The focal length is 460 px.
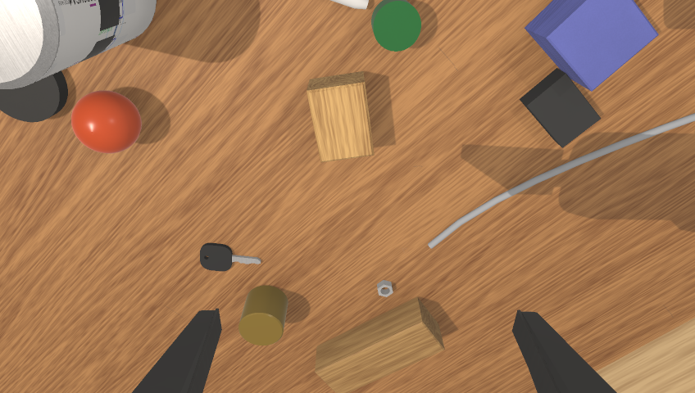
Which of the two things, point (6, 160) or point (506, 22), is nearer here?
point (506, 22)

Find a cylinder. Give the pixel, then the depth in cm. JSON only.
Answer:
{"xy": [396, 24], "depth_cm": 28.1}

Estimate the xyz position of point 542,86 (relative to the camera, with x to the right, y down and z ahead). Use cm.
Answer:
(13.5, -7.6, 31.6)

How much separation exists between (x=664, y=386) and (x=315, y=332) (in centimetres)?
40.6

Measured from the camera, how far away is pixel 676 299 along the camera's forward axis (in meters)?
0.420

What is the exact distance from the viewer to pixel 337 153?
0.315 meters

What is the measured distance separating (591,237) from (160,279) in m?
0.376

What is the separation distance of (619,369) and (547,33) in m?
0.478

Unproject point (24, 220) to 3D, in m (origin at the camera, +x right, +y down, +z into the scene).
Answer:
(-0.266, 0.020, 0.377)

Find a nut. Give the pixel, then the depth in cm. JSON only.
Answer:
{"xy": [384, 285], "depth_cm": 40.3}

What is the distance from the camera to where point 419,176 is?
359 mm

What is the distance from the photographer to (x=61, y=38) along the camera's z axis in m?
0.198

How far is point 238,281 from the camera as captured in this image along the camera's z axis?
409 mm

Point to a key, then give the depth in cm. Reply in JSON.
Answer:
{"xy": [221, 257], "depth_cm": 39.2}

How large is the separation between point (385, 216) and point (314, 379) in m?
0.207

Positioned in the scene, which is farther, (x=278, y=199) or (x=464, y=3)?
(x=278, y=199)

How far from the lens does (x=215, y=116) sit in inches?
13.18

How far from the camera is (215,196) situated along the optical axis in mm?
367

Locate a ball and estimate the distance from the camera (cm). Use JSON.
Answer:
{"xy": [106, 121], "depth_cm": 29.5}

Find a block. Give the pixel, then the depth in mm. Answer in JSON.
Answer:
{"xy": [340, 116], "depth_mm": 302}

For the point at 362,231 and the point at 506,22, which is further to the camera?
the point at 362,231

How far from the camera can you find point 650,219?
1.241ft
